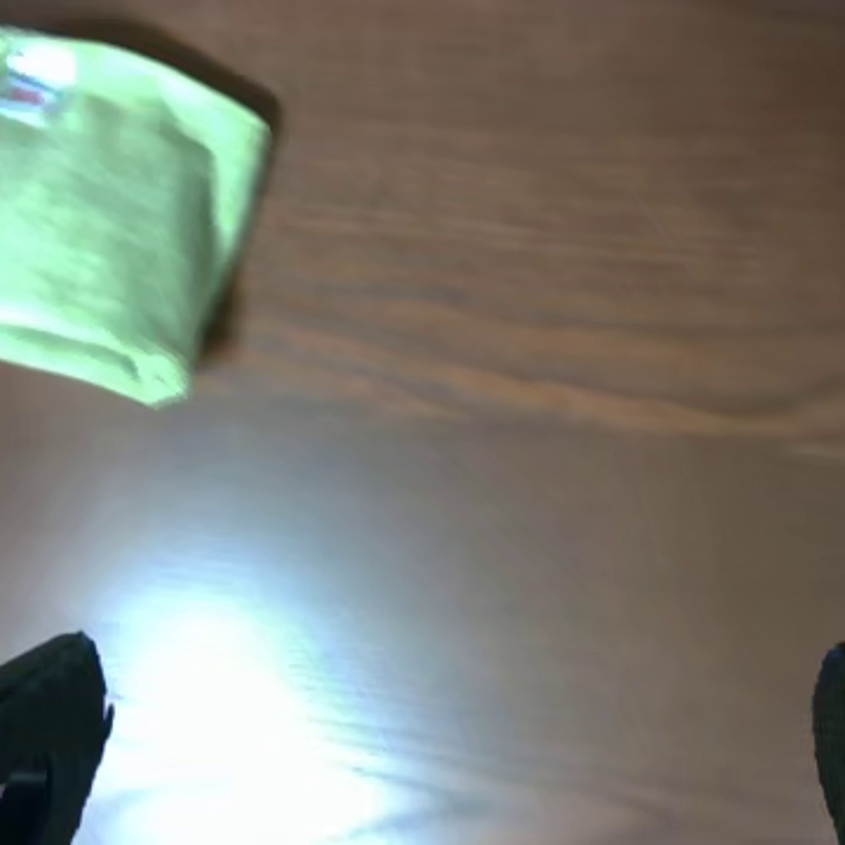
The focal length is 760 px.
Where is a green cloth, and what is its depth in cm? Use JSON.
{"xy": [52, 233], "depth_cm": 29.9}
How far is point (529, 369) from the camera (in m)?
0.341
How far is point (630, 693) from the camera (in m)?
0.350
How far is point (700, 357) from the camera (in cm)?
33.8
